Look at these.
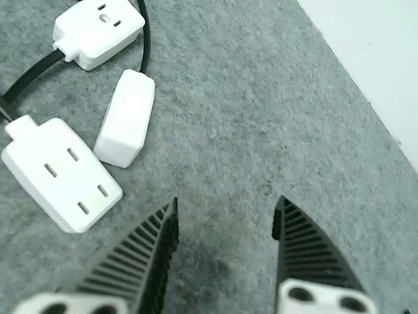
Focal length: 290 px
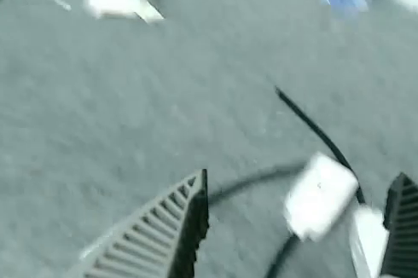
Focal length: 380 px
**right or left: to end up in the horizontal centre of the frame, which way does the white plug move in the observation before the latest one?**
right

